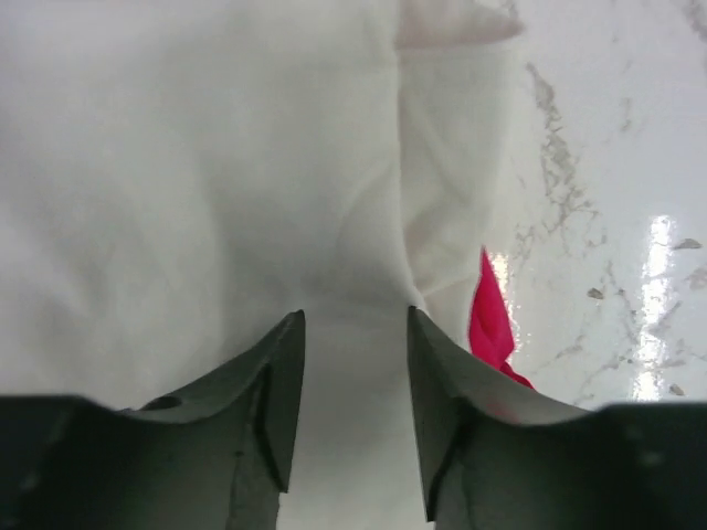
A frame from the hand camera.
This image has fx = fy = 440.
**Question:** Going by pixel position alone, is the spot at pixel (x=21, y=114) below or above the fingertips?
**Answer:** The spot at pixel (x=21, y=114) appears above the fingertips in the image.

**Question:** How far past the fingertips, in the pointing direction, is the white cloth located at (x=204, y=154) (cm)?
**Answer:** 9.9 cm along the approach axis.

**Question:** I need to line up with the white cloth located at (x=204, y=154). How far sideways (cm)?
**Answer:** About 7.5 cm to the left, I think.

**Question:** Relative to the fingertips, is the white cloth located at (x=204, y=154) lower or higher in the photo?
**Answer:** The white cloth located at (x=204, y=154) is higher in the photo.

